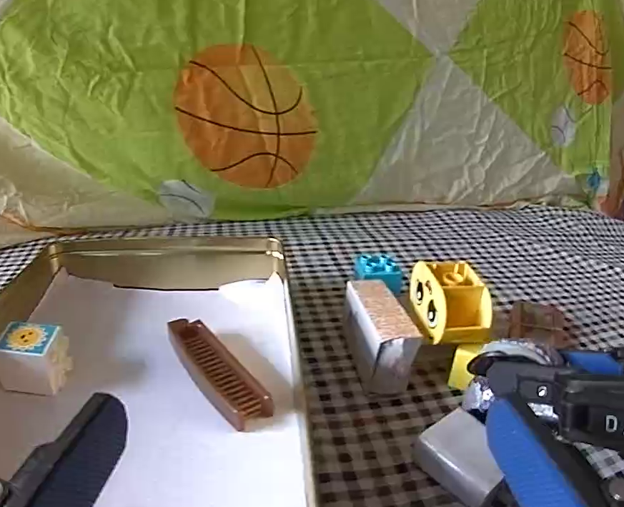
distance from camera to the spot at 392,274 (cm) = 32.0
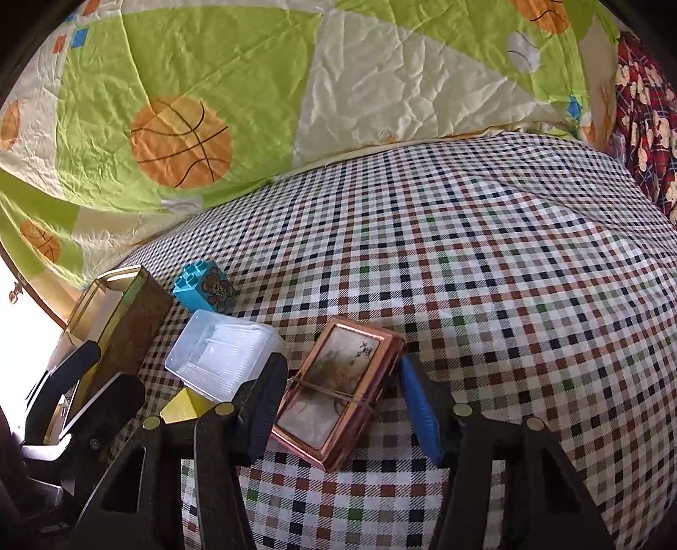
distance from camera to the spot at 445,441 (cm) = 6.3
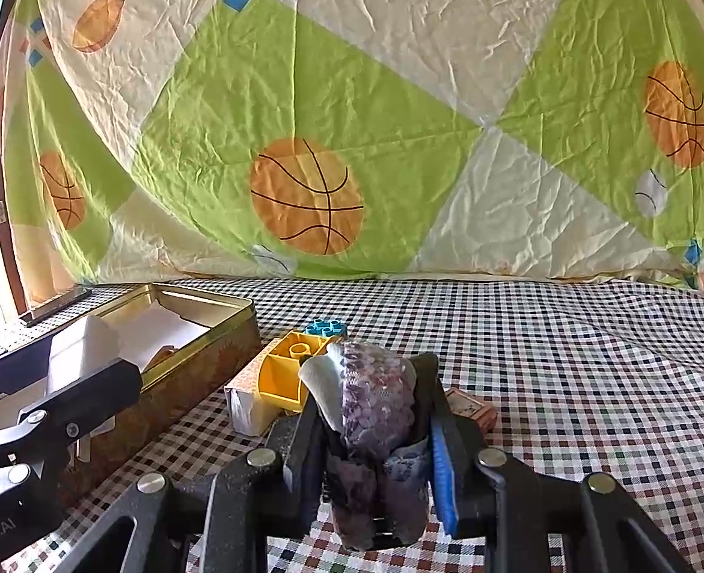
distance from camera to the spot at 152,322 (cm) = 40.3
